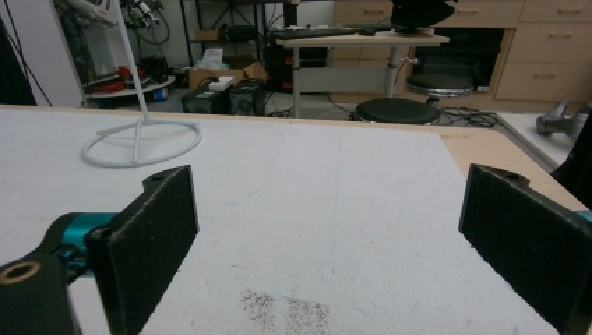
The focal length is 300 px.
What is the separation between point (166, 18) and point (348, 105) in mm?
1974

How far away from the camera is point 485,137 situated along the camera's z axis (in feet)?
1.38

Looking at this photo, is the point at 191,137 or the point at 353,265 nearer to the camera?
the point at 353,265

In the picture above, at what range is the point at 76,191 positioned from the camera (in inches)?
11.09

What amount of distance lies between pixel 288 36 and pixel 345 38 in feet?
0.86

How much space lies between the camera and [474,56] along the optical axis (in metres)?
2.31

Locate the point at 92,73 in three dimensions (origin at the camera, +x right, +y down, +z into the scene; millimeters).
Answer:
(-1684, -778, 2498)

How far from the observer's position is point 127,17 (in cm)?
250.3

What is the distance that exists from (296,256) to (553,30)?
2.79m

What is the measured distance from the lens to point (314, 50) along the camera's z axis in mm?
2576

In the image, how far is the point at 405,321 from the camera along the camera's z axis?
16.7cm

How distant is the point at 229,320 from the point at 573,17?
9.493 feet

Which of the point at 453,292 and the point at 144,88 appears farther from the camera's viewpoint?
the point at 144,88

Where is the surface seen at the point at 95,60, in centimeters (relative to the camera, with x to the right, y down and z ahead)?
(-167.4, -88.9, 251.7)

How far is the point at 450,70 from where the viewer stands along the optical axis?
2.35m

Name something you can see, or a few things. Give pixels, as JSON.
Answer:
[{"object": "ring", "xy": [143, 143]}]

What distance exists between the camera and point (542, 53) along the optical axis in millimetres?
2165

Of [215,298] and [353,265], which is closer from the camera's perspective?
[215,298]
